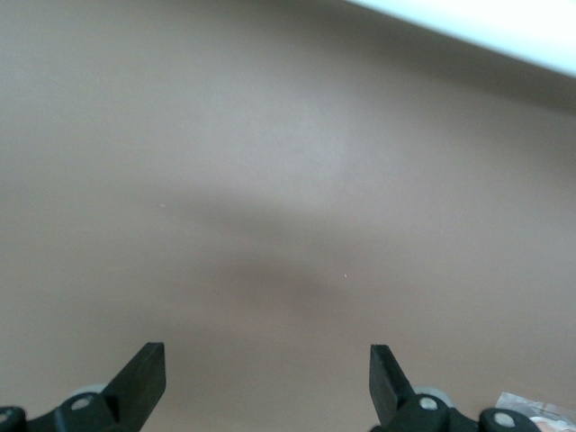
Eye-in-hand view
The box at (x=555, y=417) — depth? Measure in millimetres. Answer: 536
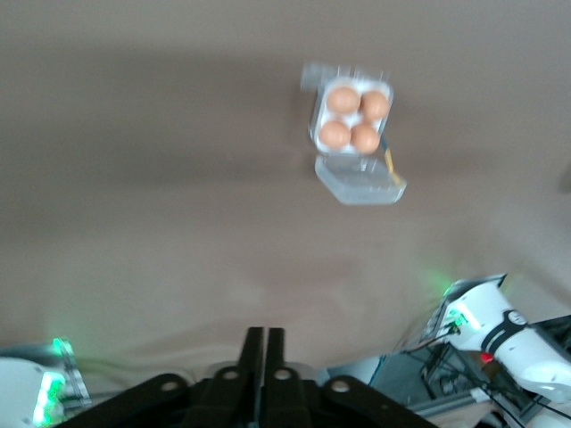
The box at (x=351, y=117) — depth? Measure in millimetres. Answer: 461
